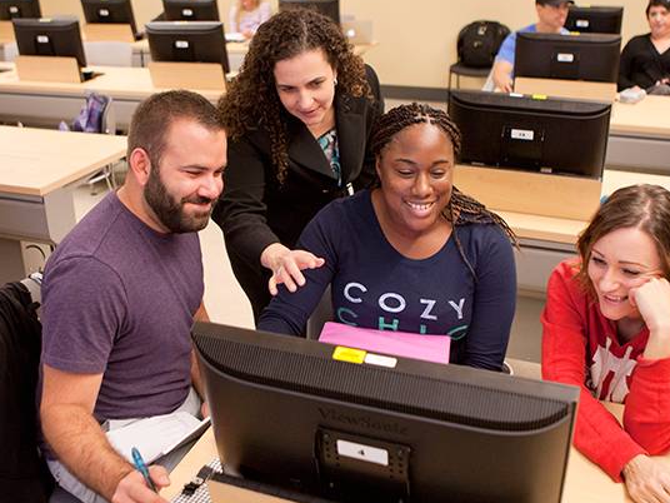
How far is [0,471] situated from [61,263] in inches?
16.8

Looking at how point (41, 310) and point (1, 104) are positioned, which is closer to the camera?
point (41, 310)

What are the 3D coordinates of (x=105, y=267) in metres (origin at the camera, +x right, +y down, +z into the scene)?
(-0.43, 0.03, 1.30)

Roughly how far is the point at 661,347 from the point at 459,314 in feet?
1.27

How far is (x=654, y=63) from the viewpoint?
4526 mm

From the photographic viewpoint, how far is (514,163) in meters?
2.24

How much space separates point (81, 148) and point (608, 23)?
3.56 metres

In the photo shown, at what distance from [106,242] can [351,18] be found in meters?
5.29

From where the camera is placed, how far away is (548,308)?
1.48m

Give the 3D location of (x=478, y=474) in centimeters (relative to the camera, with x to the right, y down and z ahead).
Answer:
(17, 26, 84)

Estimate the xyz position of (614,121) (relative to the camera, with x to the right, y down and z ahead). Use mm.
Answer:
(1338, -621, 3412)

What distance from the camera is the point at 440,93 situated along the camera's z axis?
6905 mm

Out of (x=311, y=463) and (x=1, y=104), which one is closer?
(x=311, y=463)

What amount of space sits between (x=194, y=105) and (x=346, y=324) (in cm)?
56

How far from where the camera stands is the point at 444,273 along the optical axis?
4.73 feet

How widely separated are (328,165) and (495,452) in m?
1.11

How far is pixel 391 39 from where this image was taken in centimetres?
686

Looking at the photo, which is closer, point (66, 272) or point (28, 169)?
point (66, 272)

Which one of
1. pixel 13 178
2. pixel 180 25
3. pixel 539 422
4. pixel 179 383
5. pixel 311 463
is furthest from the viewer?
pixel 180 25

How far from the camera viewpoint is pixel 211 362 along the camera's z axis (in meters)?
0.90

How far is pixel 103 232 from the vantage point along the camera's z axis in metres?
1.33

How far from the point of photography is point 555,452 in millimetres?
801

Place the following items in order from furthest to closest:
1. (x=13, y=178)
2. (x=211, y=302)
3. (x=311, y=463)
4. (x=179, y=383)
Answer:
1. (x=211, y=302)
2. (x=13, y=178)
3. (x=179, y=383)
4. (x=311, y=463)
